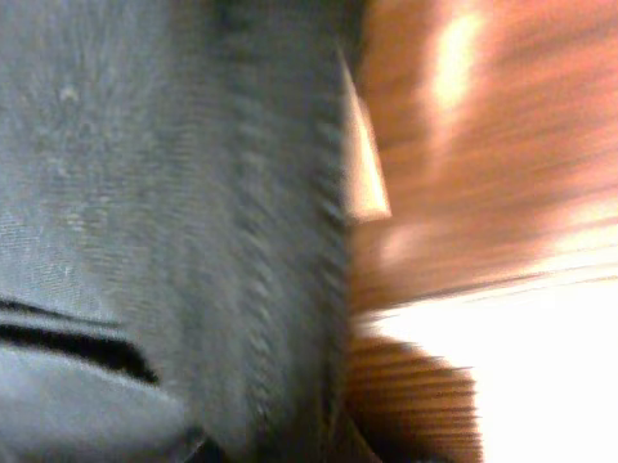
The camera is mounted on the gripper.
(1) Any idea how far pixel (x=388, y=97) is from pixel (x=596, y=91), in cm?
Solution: 3.1
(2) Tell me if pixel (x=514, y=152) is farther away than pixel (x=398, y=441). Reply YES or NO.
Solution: NO
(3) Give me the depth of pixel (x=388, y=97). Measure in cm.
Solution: 7.2
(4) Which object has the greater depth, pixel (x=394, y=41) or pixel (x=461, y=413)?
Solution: pixel (x=461, y=413)
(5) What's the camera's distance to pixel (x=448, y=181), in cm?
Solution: 7.9
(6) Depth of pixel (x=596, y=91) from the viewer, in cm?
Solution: 6.7
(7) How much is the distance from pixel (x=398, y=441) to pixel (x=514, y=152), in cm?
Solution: 8.2
